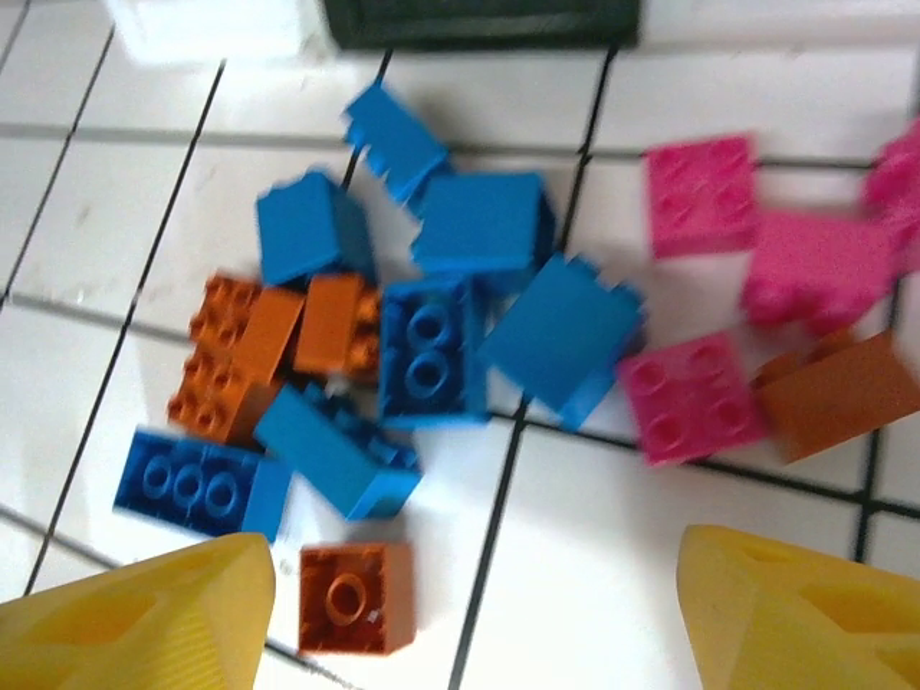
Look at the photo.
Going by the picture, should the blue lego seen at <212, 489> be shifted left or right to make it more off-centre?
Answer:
left
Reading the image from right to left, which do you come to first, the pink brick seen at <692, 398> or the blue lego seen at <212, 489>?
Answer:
the pink brick
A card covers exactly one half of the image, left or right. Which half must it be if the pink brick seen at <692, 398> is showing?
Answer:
left
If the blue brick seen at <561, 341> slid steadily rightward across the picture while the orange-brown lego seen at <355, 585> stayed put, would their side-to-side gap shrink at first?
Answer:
no
